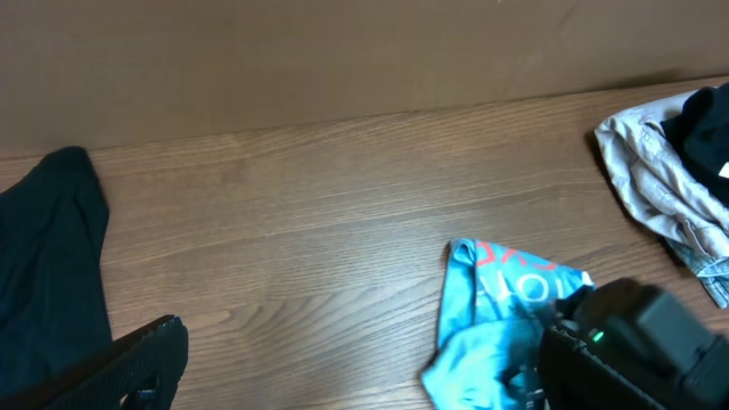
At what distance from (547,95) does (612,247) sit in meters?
0.26

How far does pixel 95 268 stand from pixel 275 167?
0.26 meters

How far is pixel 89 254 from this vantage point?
461mm

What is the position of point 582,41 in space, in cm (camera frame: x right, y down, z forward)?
(28.1, -21.3, 47.5)

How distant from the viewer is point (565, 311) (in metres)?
0.40

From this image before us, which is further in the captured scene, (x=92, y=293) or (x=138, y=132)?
(x=138, y=132)

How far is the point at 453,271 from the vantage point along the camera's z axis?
19.48 inches

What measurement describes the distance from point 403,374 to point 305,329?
0.434ft

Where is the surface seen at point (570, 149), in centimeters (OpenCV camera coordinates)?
(32.0, -8.8, 57.7)

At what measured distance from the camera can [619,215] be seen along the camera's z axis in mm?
545

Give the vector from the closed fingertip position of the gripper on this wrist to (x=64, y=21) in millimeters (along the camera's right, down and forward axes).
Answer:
(-254, -190, 215)

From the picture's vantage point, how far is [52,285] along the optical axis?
441mm

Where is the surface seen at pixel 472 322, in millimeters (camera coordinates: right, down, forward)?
(135, 149, 470)

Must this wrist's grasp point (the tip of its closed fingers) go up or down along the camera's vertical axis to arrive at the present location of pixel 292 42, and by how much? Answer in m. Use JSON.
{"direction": "up", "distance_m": 0.204}

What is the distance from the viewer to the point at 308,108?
0.52 meters

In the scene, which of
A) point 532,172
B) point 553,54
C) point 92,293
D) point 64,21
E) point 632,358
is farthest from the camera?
point 532,172

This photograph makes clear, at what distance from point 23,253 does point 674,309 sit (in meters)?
0.67

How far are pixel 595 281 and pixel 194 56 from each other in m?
0.57

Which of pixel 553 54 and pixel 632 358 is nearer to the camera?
pixel 632 358

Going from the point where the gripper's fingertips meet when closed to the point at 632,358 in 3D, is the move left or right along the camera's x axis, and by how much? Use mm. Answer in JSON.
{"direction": "right", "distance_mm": 202}

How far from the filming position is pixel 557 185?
55.5 centimetres

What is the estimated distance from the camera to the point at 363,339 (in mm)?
462

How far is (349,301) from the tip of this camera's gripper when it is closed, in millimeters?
392

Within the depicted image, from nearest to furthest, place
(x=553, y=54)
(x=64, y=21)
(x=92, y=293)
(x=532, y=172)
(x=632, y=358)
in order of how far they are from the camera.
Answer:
(x=632, y=358)
(x=64, y=21)
(x=92, y=293)
(x=553, y=54)
(x=532, y=172)

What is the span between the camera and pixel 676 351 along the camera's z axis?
25.7cm

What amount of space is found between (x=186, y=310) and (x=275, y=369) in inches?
5.26

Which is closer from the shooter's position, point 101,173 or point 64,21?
point 64,21
